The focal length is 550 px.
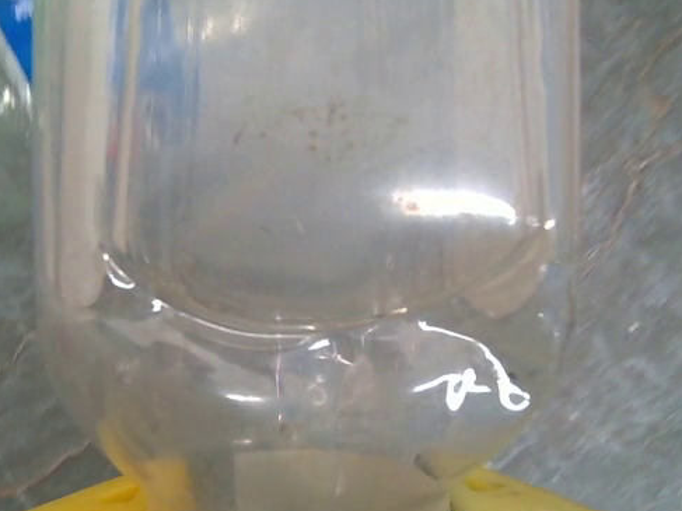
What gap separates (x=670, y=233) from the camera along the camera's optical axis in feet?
0.867

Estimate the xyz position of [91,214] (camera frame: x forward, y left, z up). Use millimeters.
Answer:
(168, 78, 13)

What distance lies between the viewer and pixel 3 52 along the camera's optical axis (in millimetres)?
135

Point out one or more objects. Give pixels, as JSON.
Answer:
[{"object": "clear bottle", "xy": [308, 301]}]

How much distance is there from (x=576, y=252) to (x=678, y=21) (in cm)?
17.7

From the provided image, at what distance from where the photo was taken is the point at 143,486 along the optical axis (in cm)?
7.6

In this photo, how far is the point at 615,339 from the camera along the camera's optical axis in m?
0.232

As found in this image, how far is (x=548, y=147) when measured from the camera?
0.844ft

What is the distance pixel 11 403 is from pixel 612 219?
9.76 inches

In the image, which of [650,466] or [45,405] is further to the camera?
[650,466]

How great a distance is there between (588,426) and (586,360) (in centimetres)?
2.6

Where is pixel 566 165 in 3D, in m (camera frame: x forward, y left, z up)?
(0.258, -0.101, 0.040)

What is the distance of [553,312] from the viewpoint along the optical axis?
0.227m

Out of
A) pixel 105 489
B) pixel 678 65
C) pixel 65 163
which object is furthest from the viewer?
pixel 678 65

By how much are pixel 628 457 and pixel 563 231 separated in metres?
0.094

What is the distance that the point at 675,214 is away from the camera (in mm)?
269

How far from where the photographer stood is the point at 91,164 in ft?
0.568

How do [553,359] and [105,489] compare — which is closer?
[105,489]
